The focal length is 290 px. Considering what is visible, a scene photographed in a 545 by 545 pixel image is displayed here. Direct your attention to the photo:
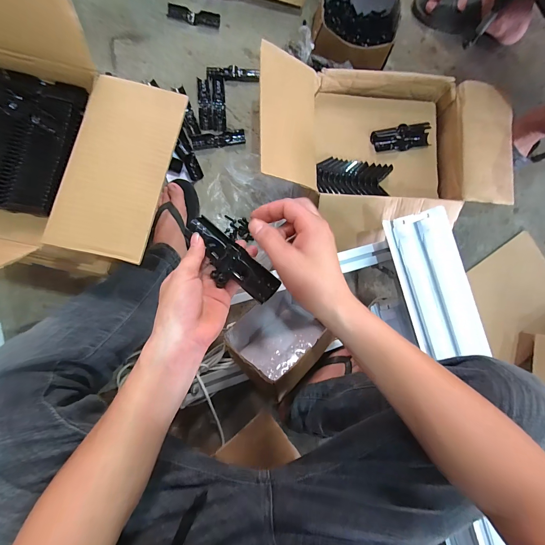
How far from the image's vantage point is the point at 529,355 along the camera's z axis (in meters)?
0.700

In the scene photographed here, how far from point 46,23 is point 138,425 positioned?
996 mm

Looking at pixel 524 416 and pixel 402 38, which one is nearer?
pixel 524 416

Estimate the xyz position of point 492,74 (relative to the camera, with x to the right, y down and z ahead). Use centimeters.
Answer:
(63.7, -57.3, 83.7)

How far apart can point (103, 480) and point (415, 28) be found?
118.2 centimetres

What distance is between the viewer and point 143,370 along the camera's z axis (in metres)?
0.276

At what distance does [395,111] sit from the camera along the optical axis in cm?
69.2

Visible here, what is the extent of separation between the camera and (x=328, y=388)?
525mm

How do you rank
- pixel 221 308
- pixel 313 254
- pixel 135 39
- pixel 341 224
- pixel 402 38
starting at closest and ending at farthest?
1. pixel 313 254
2. pixel 221 308
3. pixel 341 224
4. pixel 135 39
5. pixel 402 38

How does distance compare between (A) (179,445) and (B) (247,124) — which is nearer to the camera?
(A) (179,445)

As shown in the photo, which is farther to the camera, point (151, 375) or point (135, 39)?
point (135, 39)

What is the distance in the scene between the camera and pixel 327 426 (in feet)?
1.658

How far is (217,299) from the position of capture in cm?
34.1

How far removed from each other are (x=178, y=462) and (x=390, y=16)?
1062mm

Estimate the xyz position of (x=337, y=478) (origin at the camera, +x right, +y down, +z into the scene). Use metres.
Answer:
(0.079, 0.251, 0.351)

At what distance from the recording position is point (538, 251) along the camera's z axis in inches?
29.79

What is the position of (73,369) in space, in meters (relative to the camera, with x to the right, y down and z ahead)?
(-0.226, 0.111, 0.329)

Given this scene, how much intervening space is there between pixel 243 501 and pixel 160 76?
863mm

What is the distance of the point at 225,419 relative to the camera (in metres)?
0.652

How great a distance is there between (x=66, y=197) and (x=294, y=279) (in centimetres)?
35.1

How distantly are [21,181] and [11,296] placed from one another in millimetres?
330

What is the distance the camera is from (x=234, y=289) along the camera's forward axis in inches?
13.90

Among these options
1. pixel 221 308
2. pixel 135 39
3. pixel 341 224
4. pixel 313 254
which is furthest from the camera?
pixel 135 39
